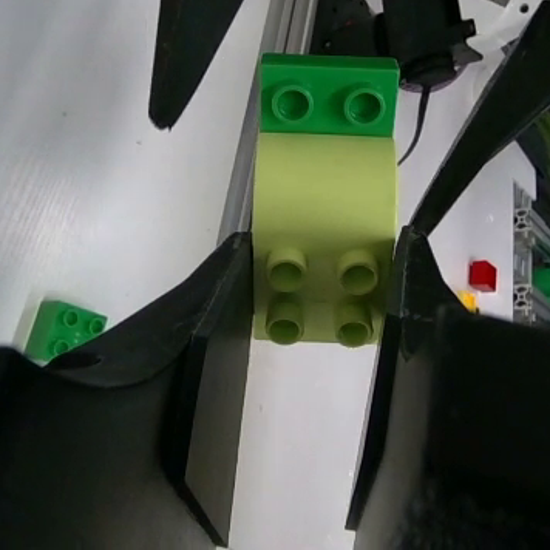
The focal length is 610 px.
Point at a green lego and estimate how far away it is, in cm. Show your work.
Pixel: (328, 95)
Edges: (261, 92), (397, 98)
Span in pixels = √((397 - 261)² + (98 - 92)²) = 136 px
Real span ≈ 3.1 cm
Distance = focal length × real span / span in pixels = 610 × 3.1 / 136 = 13.9 cm
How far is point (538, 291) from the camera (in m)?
0.905
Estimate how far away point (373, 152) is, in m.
0.140
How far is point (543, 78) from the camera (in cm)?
14.2
